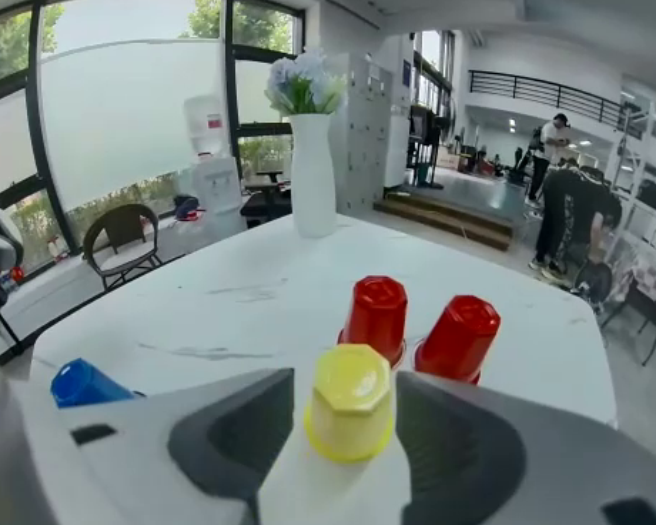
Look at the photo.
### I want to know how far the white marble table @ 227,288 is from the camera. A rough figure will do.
roughly 12 inches

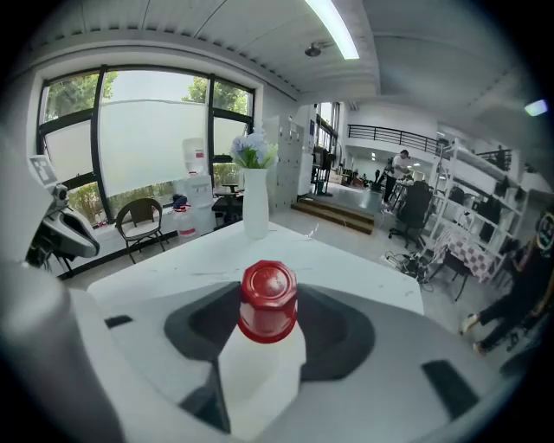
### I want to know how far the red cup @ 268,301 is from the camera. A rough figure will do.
roughly 4 inches

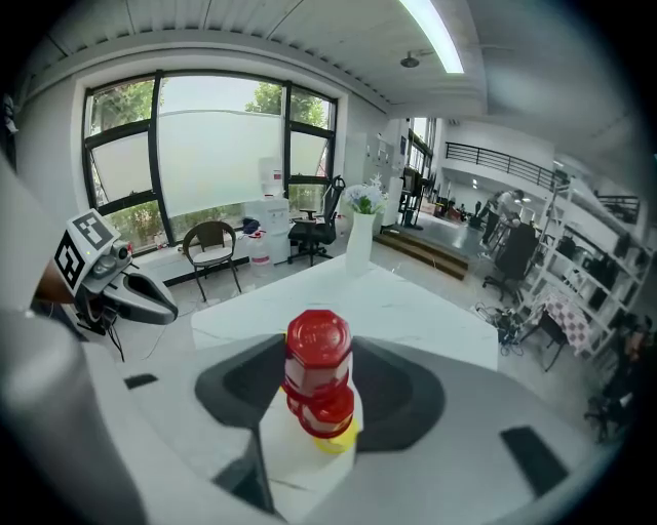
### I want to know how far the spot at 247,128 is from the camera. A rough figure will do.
roughly 62 inches

